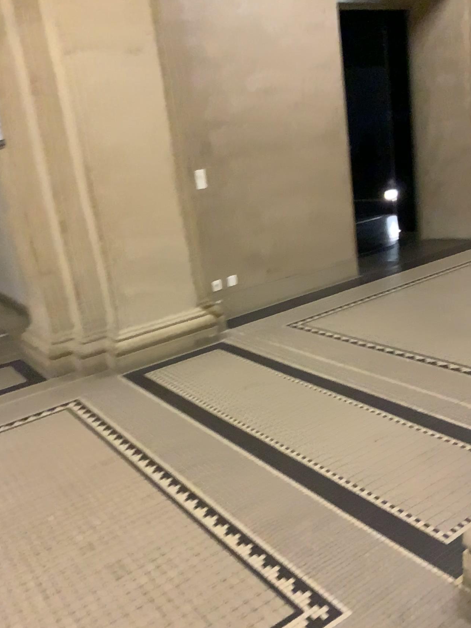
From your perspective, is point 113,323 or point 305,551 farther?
point 113,323

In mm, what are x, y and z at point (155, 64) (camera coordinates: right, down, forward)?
(-526, -1643, 3896)

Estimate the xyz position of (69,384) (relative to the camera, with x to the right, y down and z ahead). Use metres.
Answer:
(-1.11, 0.47, 3.97)

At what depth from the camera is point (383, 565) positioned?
192 centimetres

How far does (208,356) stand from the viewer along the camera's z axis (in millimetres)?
4100

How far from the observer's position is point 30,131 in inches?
151

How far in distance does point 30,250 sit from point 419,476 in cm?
307

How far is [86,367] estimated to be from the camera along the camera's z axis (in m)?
4.17

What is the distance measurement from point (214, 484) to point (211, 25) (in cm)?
357

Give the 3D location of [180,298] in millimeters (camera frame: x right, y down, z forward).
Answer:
(-400, -116, 4323)

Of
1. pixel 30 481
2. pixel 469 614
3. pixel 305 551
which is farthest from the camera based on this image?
pixel 30 481

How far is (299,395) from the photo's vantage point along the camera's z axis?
10.8 feet

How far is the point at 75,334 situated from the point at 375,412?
2.22 meters

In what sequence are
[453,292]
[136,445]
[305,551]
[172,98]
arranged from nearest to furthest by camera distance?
[305,551], [136,445], [172,98], [453,292]

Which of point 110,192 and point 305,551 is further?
point 110,192

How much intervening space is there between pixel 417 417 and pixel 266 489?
875 millimetres

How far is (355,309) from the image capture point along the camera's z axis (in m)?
4.65

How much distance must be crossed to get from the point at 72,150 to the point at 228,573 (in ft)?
9.27

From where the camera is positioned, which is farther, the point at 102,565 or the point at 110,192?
the point at 110,192

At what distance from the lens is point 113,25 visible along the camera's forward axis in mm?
3730

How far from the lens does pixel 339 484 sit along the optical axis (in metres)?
2.39

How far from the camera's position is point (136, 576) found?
204 centimetres

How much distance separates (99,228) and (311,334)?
163 centimetres
